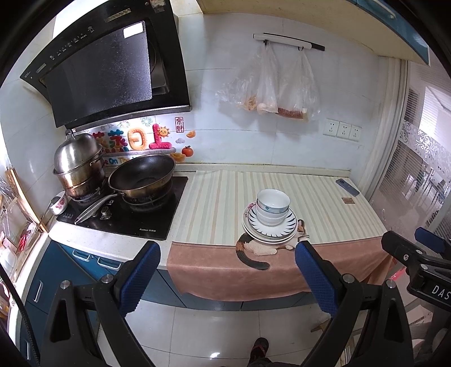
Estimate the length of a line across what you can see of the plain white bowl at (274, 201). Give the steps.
Actual size ~ 10.7 cm
Edge pixels: (257, 198), (289, 204)
Apparent size = sqrt((289 - 257)**2 + (204 - 198)**2) = 33 px
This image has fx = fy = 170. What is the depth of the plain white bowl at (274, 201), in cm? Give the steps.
Depth = focal length * actual size / apparent size = 170 * 10.7 / 33 = 55.1 cm
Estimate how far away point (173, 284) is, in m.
0.616
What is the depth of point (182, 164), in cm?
88.7
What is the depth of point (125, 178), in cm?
67.3
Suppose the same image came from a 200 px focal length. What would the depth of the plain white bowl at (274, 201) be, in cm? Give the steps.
Depth = focal length * actual size / apparent size = 200 * 10.7 / 33 = 64.8 cm
